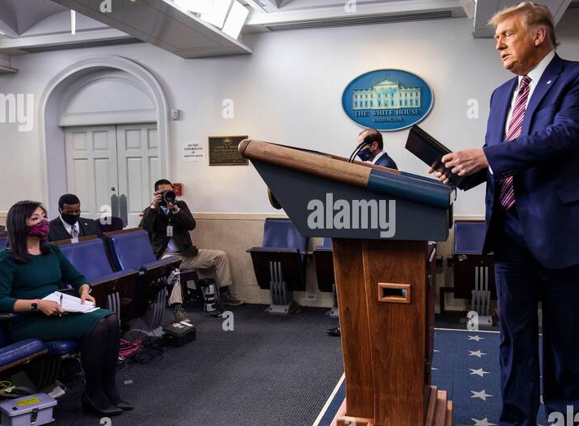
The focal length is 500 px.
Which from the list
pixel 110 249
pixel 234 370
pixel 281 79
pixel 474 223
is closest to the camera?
pixel 234 370

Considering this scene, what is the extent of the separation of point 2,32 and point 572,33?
271 inches

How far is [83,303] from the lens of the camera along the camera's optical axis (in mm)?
3115

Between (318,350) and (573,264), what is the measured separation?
2.68 metres

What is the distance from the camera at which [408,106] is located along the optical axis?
5553 mm

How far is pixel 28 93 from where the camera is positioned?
7.60 meters

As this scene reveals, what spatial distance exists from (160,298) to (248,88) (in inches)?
120

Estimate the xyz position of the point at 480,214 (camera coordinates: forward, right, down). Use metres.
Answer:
(5.36, 2.15, 0.01)

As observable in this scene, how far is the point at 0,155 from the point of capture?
25.5 feet

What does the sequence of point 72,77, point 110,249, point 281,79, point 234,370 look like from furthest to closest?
1. point 72,77
2. point 281,79
3. point 110,249
4. point 234,370

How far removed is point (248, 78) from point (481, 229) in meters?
3.33

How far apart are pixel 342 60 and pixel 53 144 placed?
4.27 m

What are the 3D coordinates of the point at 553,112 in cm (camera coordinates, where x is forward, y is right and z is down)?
(173, 96, -36)

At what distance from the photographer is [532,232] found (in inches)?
67.5

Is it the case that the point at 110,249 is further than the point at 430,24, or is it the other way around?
the point at 430,24

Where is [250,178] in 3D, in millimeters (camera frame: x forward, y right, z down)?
(6329, -442, -410)

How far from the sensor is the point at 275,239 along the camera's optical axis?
5.96 metres

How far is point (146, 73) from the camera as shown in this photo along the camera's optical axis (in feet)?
22.3

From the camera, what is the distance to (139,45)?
22.7ft

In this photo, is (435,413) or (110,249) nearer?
(435,413)

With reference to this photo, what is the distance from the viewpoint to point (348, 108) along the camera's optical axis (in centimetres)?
580

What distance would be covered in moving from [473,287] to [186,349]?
2817 mm

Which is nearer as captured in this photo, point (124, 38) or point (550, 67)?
point (550, 67)
